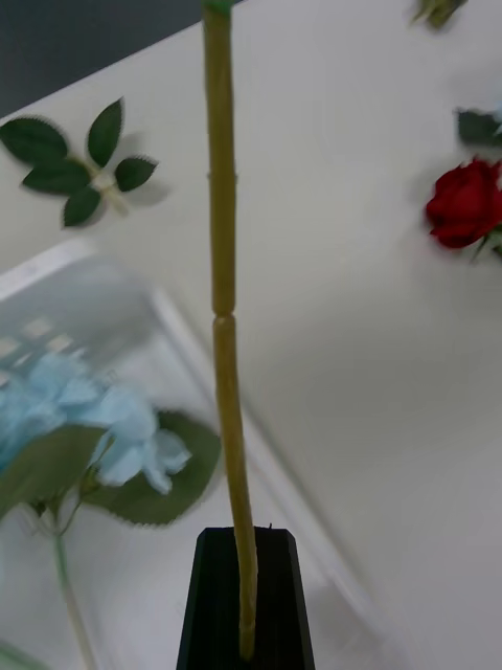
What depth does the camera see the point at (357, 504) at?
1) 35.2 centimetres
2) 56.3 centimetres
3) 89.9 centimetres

1

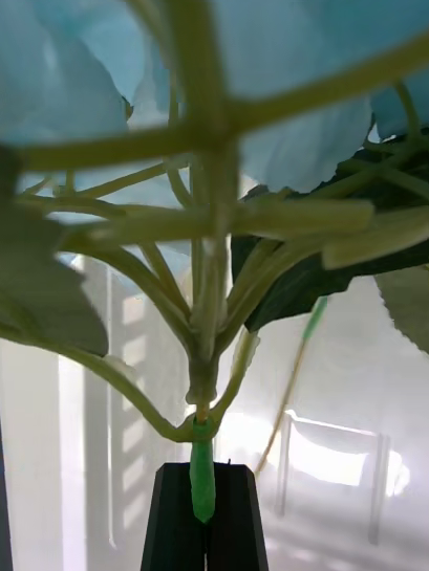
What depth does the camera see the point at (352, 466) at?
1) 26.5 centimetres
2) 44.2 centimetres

1

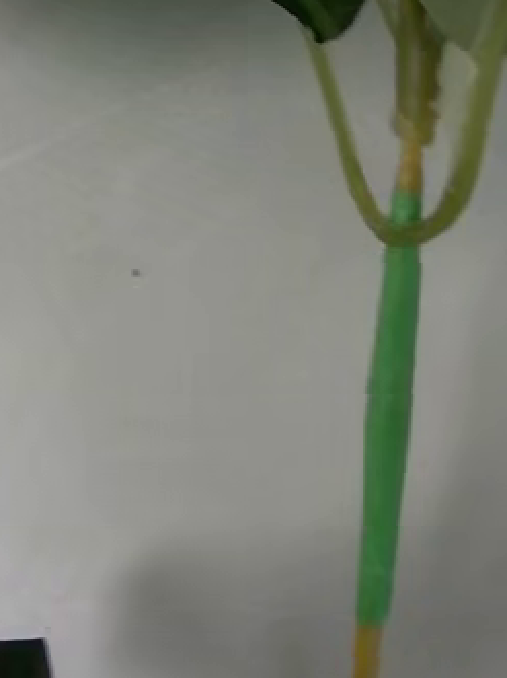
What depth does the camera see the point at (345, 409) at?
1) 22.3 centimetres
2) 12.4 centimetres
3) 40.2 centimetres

2

